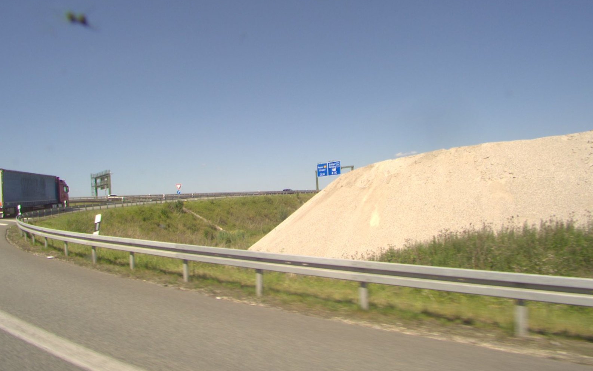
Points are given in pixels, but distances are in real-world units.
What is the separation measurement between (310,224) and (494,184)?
50.2 ft

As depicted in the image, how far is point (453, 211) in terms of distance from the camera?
2795 cm

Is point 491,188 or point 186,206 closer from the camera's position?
point 491,188

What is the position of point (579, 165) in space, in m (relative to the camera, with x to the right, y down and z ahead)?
(20.24, -1.30, 27.62)

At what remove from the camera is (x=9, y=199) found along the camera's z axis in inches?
1179

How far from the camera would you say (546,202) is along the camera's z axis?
25.7m

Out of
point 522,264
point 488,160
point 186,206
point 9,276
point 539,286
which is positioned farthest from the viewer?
point 186,206

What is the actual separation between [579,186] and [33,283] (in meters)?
30.7

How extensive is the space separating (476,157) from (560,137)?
20.1 ft

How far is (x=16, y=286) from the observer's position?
683cm

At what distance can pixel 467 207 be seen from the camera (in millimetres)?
27703

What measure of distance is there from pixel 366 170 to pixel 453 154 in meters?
8.56

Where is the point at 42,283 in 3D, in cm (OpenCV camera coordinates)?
(-517, 191, 711)

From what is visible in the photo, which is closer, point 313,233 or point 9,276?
point 9,276

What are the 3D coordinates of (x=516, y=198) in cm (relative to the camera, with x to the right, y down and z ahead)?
(1551, 88, 2685)

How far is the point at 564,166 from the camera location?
28.0 meters

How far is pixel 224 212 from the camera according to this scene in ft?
226

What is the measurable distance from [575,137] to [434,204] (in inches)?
478

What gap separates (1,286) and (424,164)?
33.3 metres

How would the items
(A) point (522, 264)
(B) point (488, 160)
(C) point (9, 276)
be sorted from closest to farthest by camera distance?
(C) point (9, 276) → (A) point (522, 264) → (B) point (488, 160)

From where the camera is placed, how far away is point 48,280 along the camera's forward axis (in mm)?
7401

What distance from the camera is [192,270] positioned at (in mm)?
8757

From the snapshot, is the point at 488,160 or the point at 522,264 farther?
the point at 488,160
